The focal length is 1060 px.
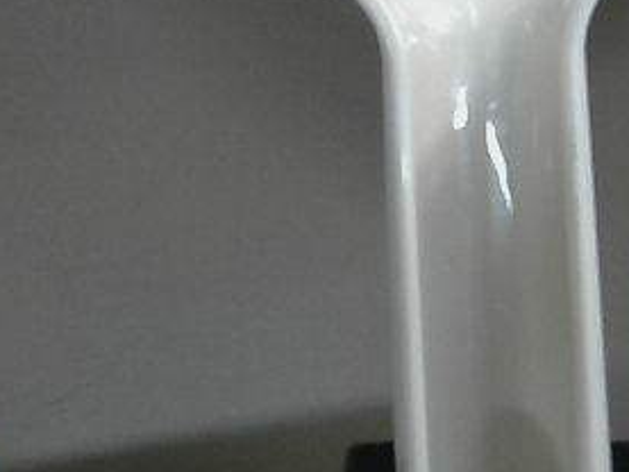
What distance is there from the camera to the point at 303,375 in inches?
10.35

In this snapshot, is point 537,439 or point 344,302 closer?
point 537,439

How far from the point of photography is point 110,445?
0.892 ft

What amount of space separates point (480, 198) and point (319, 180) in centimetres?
11.1

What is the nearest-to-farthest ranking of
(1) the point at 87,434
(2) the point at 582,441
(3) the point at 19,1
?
(2) the point at 582,441 → (3) the point at 19,1 → (1) the point at 87,434

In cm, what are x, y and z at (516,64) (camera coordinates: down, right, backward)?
(-2.3, 2.8, -14.2)

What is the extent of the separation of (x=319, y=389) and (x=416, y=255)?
127 mm

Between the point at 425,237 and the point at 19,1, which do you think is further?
the point at 19,1

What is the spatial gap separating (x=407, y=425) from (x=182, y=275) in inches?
5.10

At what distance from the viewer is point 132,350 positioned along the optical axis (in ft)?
0.872

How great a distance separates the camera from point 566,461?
139mm

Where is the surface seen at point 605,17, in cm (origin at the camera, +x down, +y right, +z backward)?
(-5.1, 6.7, -23.6)

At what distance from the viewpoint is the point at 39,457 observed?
0.900ft

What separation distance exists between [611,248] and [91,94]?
0.422 ft

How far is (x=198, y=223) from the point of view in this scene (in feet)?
0.844

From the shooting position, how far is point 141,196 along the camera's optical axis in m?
0.257

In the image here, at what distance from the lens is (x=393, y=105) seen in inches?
5.54

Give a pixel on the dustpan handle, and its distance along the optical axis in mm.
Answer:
(496, 268), 144 mm
